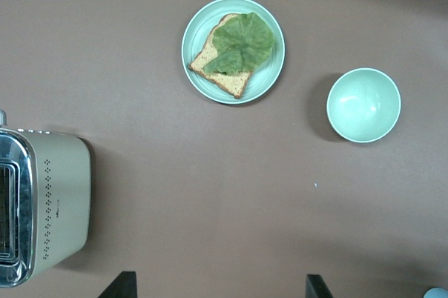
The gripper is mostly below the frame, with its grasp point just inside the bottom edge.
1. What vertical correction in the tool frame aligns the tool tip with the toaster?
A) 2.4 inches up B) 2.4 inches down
A
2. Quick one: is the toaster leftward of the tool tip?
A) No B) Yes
B
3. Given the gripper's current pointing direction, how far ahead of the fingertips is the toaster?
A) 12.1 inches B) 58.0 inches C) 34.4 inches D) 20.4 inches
A
